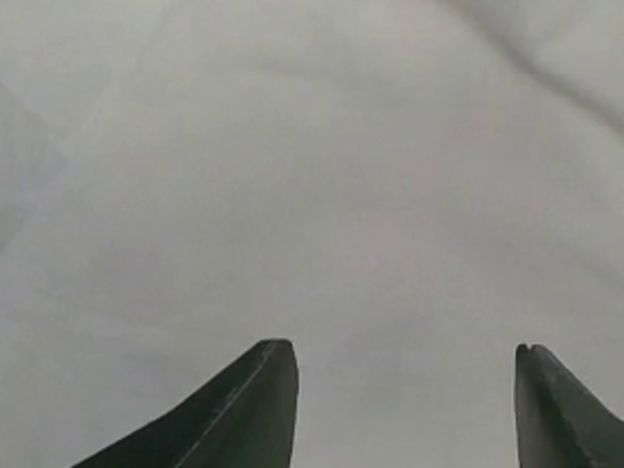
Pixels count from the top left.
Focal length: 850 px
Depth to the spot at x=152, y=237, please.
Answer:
About 0.233 m
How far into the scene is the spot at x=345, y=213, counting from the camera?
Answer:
About 0.228 m
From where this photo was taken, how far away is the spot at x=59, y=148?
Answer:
About 0.231 m
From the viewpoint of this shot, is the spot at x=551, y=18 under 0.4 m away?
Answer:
Yes
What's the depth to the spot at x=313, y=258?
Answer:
About 0.230 m
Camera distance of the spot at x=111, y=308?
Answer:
About 0.237 m
